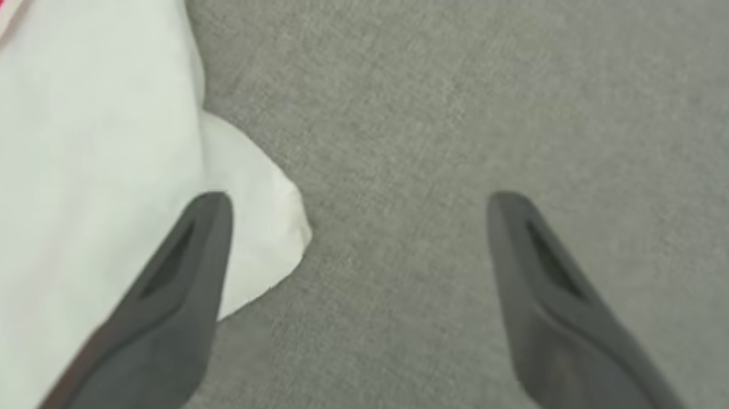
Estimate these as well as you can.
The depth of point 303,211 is 0.210 m.
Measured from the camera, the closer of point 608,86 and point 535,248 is point 535,248.
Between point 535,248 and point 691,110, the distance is 0.219 m.
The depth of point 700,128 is 0.275 m.
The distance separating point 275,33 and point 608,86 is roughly 0.138 m.
